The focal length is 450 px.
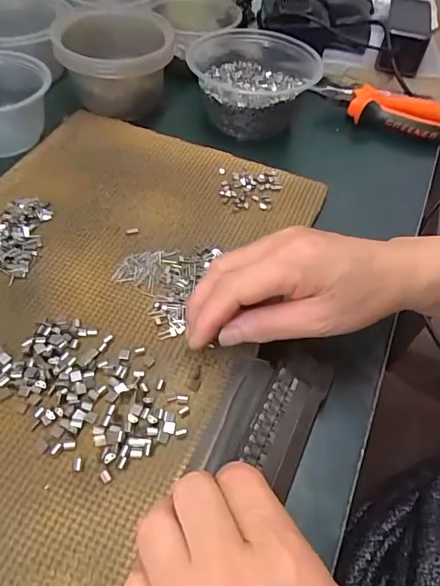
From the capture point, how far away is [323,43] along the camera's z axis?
1.895ft

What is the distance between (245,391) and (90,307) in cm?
12.4

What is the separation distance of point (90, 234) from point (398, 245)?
23.1 centimetres

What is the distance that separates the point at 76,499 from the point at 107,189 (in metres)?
0.26

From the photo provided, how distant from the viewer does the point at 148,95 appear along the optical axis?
45.5 centimetres

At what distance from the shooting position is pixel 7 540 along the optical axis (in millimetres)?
224

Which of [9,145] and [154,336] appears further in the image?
[9,145]

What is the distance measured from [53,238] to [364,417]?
0.26 metres

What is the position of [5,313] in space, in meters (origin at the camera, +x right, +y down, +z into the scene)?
(-0.148, 0.014, 0.310)

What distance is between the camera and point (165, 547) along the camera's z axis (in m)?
0.18

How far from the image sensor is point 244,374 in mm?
294

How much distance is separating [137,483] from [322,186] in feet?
0.99

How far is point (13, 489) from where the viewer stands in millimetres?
240

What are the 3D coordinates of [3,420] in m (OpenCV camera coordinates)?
(-0.127, 0.075, 0.262)

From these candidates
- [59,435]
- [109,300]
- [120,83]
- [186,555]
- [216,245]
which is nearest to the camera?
[186,555]

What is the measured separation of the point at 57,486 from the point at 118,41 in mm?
450

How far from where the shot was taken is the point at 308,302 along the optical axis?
0.832ft

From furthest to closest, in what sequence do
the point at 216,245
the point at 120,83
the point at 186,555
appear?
the point at 120,83 > the point at 216,245 > the point at 186,555

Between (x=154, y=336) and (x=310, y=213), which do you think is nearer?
(x=154, y=336)

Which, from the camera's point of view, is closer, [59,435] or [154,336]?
[59,435]

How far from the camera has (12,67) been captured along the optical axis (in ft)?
1.45

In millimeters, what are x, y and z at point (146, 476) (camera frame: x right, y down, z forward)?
(-40, 101, 248)

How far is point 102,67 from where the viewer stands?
1.336 ft
